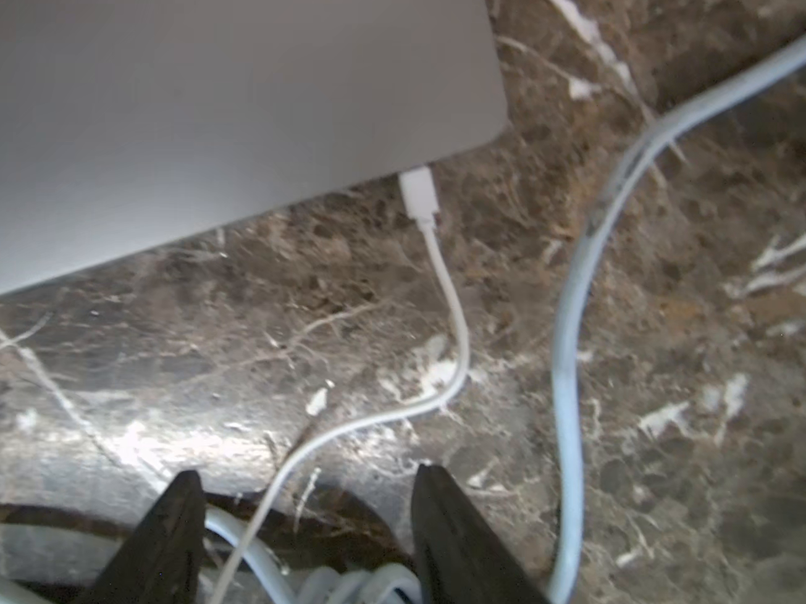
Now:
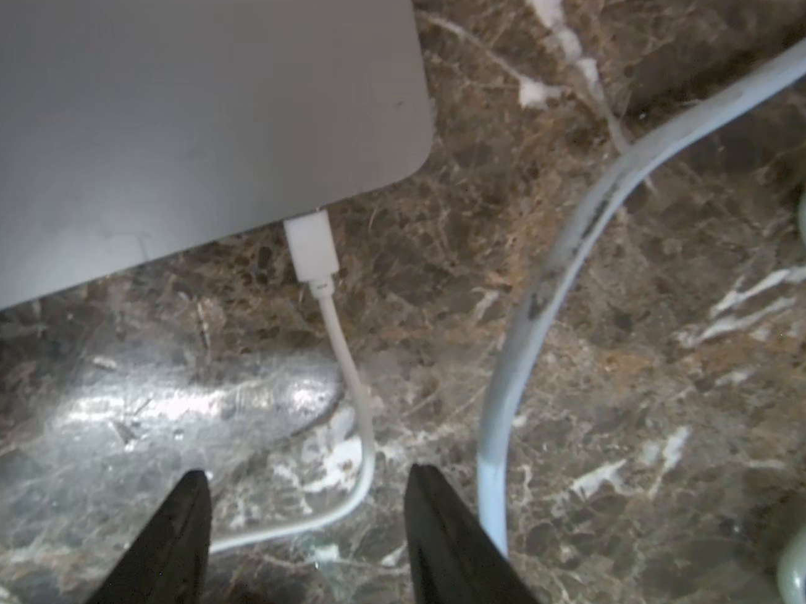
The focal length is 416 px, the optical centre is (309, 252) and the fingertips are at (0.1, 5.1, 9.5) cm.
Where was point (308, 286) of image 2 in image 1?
[415, 223]
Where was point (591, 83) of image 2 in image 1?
[625, 81]
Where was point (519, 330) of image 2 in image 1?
[579, 247]
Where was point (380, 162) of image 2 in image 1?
[468, 126]
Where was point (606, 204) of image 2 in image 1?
[641, 155]
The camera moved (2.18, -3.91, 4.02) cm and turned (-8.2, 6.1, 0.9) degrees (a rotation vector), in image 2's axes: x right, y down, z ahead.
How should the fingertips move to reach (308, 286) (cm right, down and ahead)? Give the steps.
Match in image 1: (415, 223)
Lens distortion: small
Corrected for the turn = (415, 223) rotated by (8.2, -6.1, -0.9) degrees = (370, 162)
Parallax in y = 162 - 286 = -124 px
Pixels from centre = 162 - 252 = -90 px
Depth = (focal length · move down - pixels from centre · move ahead) / parallax = (416 · (-3.91) - (-90) · 4.02) / (-124) = (-1626.56 - (-361.8)) / (-124) = -1264.76 / (-124) = 10.2 cm
Right of the camera = (x - centre x) · depth / focal length = (308 - 309) · 10.2 / 416 = 0.0 cm
Down from the camera = (y - centre y) · depth / focal length = (286 - 252) · 10.2 / 416 = 0.8 cm
Offset = (right, down, depth) - fingertips = (0.0, 0.8, 10.2) - (0.1, 5.1, 9.5) = (-0.1, -4.3, 0.7) cm
Is that point where the fingertips would close? no
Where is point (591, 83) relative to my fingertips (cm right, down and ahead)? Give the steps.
Match in image 1: (625, 81)
Lens distortion: small
Corrected for the turn = (625, 81) rotated by (8.2, -6.1, -0.9) degrees = (576, 18)
Parallax in y = 18 - 83 = -65 px
Pixels from centre = 18 - 252 = -234 px
Depth = (focal length · move down - pixels from centre · move ahead) / parallax = (416 · (-3.91) - (-234) · 4.02) / (-65) = (-1626.56 - (-940.68)) / (-65) = -685.88 / (-65) = 10.6 cm
Right of the camera ≈ 7.2 cm
Down from the camera ≈ -4.0 cm
Offset = (right, down, depth) - fingertips = (7.2, -4.0, 10.6) - (0.1, 5.1, 9.5) = (7.1, -9.1, 1.1) cm
Is that point where the fingertips would close? no
